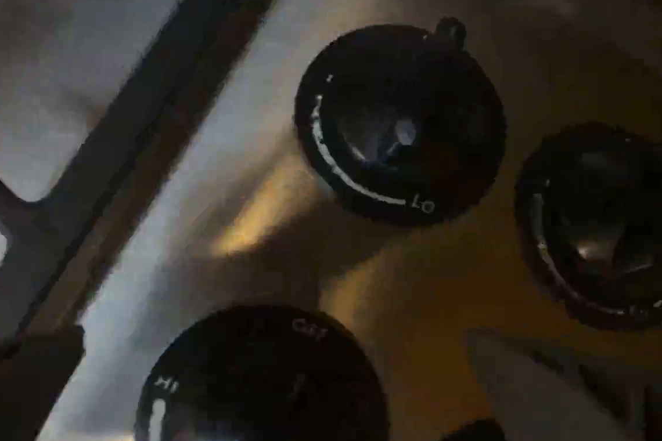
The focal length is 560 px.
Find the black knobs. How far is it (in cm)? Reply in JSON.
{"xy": [263, 433], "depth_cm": 13.8}
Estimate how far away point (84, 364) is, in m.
0.153
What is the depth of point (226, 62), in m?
0.182
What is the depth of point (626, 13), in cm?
19.9
